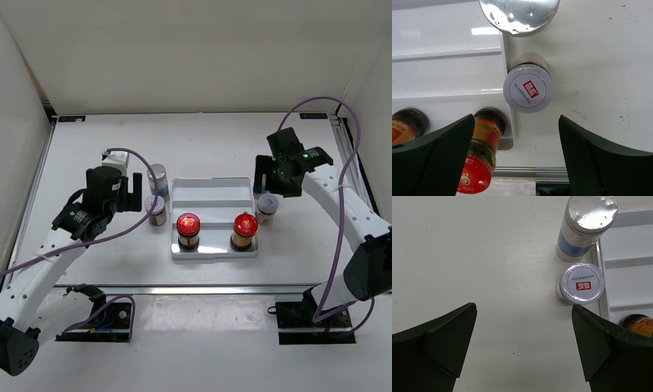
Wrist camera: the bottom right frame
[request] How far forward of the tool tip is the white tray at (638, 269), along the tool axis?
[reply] Approx. 15.3 centimeters.
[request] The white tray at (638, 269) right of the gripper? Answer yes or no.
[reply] Yes
